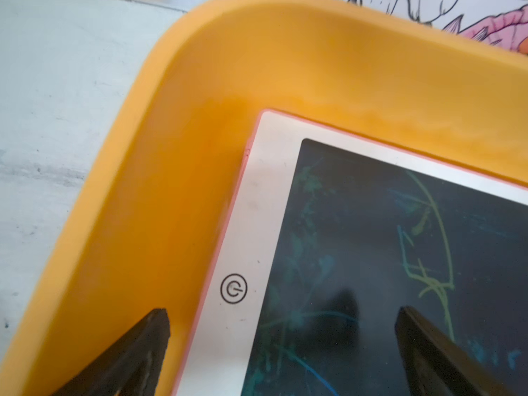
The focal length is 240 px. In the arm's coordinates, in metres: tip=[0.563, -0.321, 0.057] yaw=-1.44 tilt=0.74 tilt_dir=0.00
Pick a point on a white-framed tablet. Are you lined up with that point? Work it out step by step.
White-framed tablet: pixel (364, 228)
Where the gripper would land if lowered straight down: (280, 311)
Offset right in the image ≈ 0.046 m
Offset up in the image ≈ 0.038 m
Image right, in the arm's axes = (cos(yaw), sin(yaw)) = (cos(-1.44), sin(-1.44)) = (0.130, -0.991)
Image up, in the arm's axes = (-sin(yaw), cos(yaw)) = (0.991, 0.130)
Move = offset right × image right + offset up × image up = 0.046 × (0.130, -0.991) + 0.038 × (0.991, 0.130) = (0.044, -0.041) m
Target = tip + move = (0.563, -0.321) + (0.044, -0.041) = (0.607, -0.362) m
Distance to move = √(0.044² + (-0.041)²) = 0.060 m
Lined up (within 0.02 m)? 0.060 ≥ 0.02, so no
